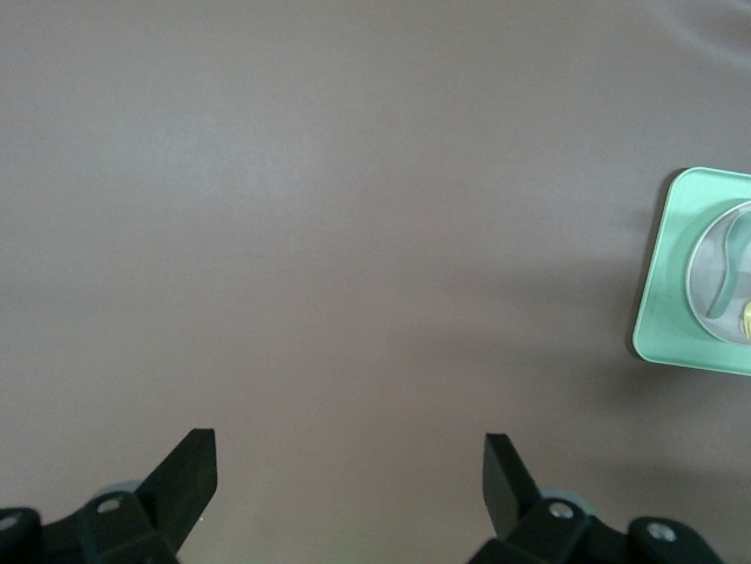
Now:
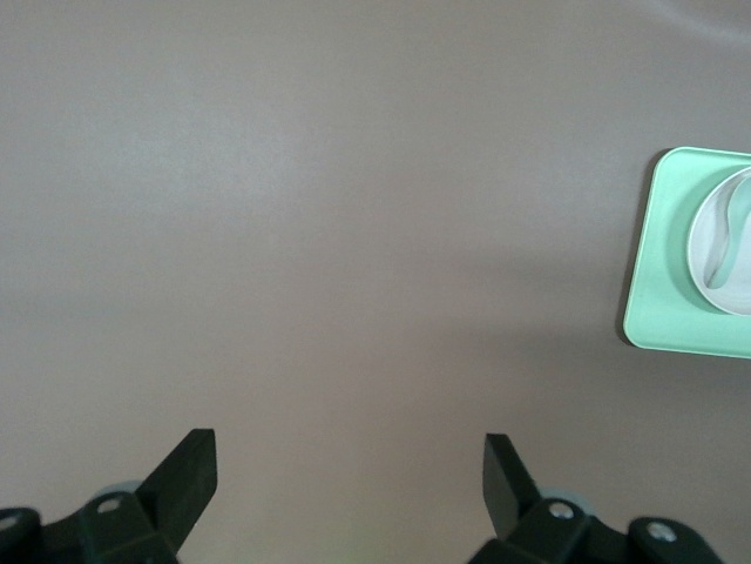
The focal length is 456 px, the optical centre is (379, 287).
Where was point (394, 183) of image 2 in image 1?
[415, 190]
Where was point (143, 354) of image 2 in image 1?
[159, 347]
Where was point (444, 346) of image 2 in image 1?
[456, 351]
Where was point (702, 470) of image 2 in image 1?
[703, 484]
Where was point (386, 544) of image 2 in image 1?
[390, 545]
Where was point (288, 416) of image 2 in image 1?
[299, 414]
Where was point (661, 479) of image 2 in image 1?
[662, 492]
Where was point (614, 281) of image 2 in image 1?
[625, 295]
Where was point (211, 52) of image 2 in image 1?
[242, 53]
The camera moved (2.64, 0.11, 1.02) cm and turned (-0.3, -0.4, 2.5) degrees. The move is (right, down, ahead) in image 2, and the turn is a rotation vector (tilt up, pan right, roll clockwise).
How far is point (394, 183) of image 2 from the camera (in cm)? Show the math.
Match in image 1: (415, 190)
Lens distortion: small
Corrected for the turn = (415, 190) rotated by (0.3, 0.4, -2.5) degrees = (414, 186)
Disparity in x = 414 − 394 = 20 px
Pixels from centre = 414 − 379 = 35 px
Depth = (focal length × move right − pixels from centre × move ahead) / disparity = (456 × 2.64 − 35 × 1.02) / 20 = (1203.84 − 35.7) / 20 = 1168.14 / 20 = 58.4 cm
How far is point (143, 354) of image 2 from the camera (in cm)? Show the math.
Match in image 1: (159, 347)
Lens distortion: small
Corrected for the turn = (159, 347) rotated by (0.3, 0.4, -2.5) degrees = (166, 354)
Disparity in x = 166 − 143 = 23 px
Pixels from centre = 166 − 379 = -213 px
Depth = (focal length × move right − pixels from centre × move ahead) / disparity = (456 × 2.64 − (-213) × 1.02) / 23 = (1203.84 − (-217.26)) / 23 = 1421.1 / 23 = 61.8 cm
